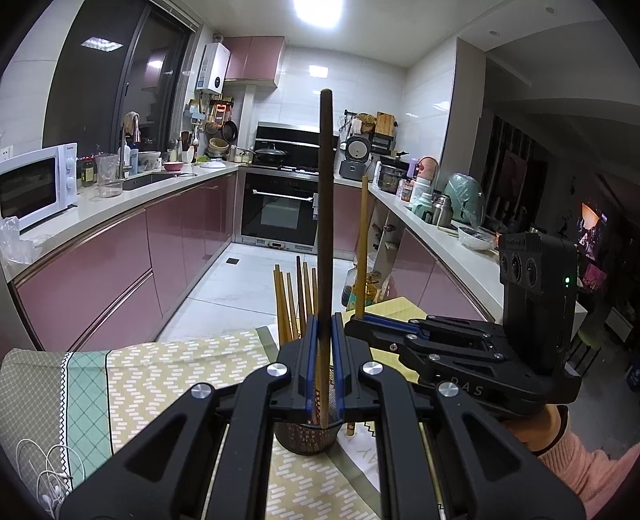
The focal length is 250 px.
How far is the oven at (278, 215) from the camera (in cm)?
245.8
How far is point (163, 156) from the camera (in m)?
1.68
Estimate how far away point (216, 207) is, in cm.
180.6
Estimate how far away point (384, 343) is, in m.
0.15
